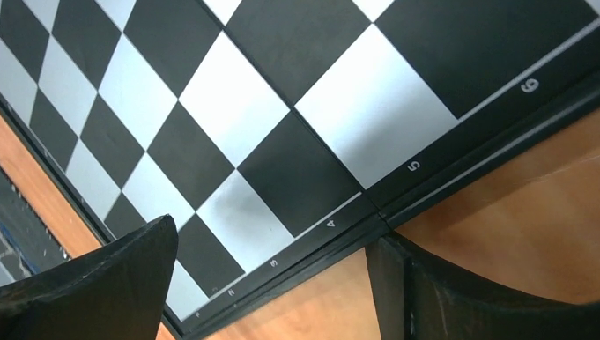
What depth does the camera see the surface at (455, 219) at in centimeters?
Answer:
13.5
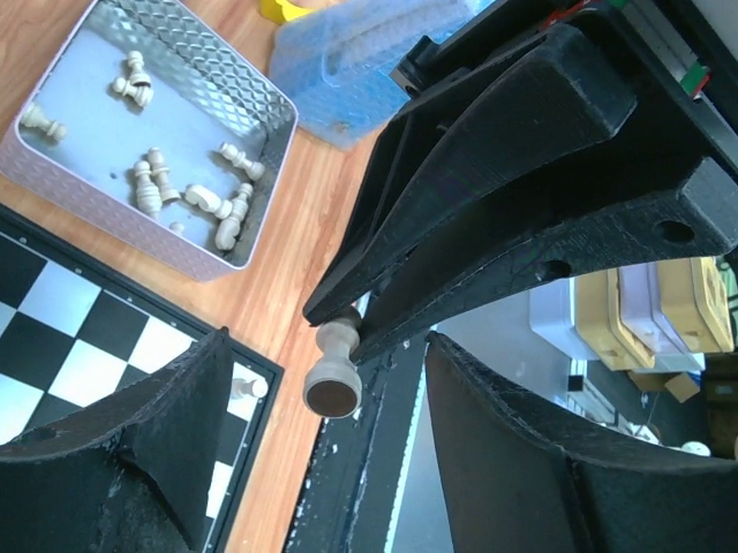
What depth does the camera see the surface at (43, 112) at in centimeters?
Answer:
31.0
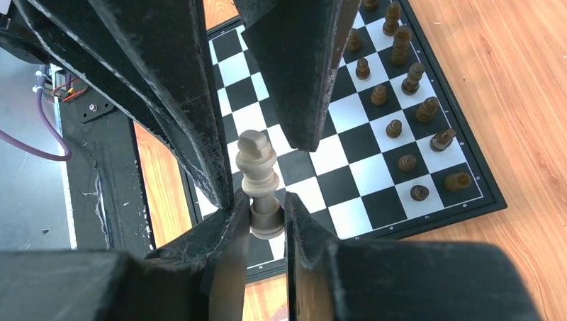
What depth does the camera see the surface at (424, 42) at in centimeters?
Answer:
31.9
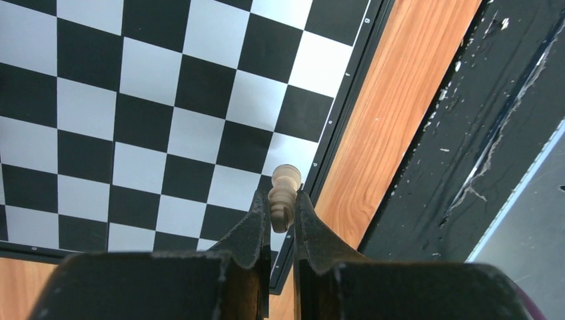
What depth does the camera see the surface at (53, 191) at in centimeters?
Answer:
21.3
